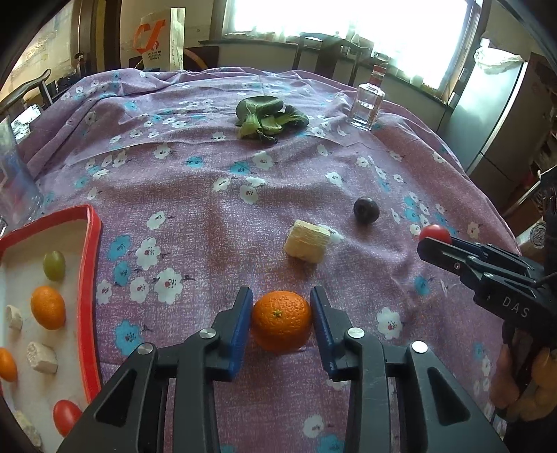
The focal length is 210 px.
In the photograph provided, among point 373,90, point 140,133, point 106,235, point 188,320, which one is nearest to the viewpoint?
point 188,320

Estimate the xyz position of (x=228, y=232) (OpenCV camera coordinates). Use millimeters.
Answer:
(-43, -5, 168)

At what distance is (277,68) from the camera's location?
42.71 inches

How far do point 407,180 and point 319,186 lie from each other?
6.99 inches

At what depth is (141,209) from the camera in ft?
0.567

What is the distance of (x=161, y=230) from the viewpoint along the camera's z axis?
16.2 centimetres

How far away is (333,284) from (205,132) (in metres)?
0.250

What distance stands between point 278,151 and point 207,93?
0.285 meters

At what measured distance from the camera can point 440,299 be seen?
166mm

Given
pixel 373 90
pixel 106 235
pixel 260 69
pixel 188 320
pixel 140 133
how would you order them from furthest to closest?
1. pixel 260 69
2. pixel 373 90
3. pixel 140 133
4. pixel 106 235
5. pixel 188 320

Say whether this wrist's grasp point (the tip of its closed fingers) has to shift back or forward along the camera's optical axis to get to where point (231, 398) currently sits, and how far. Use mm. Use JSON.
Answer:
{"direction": "back", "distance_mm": 27}

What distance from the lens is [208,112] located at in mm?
304

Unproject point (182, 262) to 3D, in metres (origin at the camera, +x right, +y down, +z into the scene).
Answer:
(-0.076, 0.018, 0.151)

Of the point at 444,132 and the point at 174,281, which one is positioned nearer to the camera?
the point at 174,281

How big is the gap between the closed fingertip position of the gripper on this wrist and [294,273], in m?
0.034

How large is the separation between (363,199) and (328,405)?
0.597 ft

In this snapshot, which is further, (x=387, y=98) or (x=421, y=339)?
(x=387, y=98)

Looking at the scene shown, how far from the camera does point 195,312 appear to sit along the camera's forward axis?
132 mm

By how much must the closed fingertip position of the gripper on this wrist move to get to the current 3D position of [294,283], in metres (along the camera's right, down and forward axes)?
(0.010, -0.002, 0.026)

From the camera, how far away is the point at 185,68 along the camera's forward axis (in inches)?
40.75

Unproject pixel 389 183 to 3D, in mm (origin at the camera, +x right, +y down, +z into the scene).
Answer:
(150, -77, 266)

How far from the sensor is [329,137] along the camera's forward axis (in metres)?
0.292

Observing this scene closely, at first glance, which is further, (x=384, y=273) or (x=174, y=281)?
(x=384, y=273)

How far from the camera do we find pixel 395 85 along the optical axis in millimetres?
1067

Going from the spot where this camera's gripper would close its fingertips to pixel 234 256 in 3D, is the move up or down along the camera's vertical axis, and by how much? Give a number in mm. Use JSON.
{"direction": "up", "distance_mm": 22}

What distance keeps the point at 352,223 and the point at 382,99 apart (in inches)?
11.69

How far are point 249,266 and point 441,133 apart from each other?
184.0 cm
